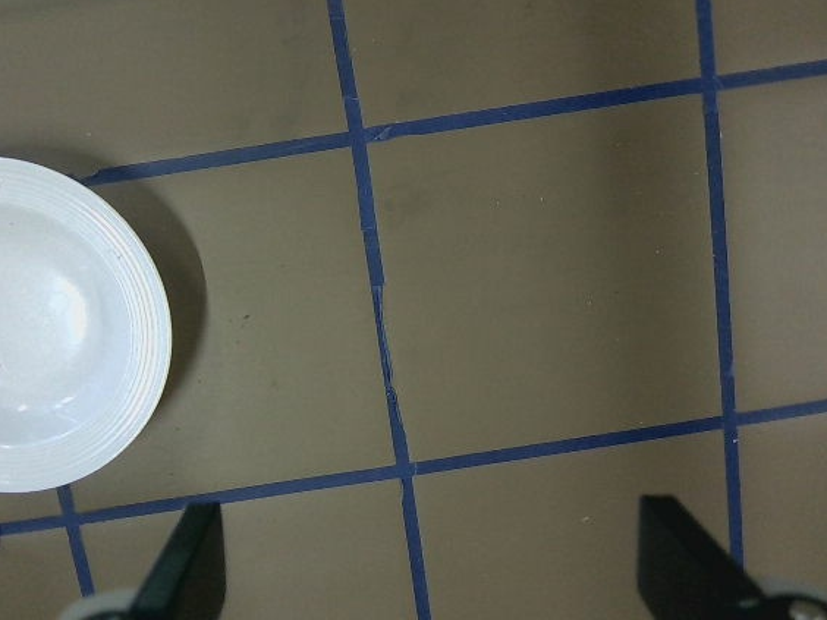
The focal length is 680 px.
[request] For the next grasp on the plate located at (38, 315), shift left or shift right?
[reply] Left.
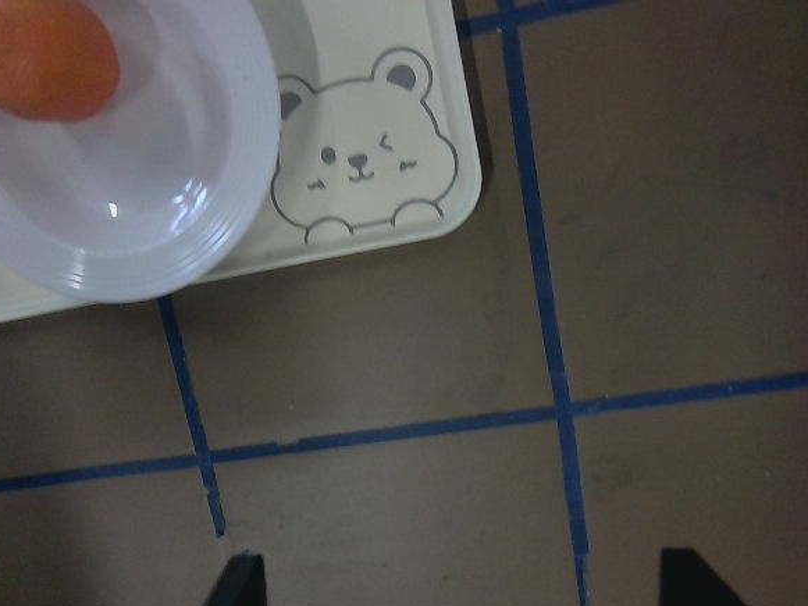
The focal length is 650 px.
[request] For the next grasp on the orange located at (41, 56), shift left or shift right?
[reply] Left.
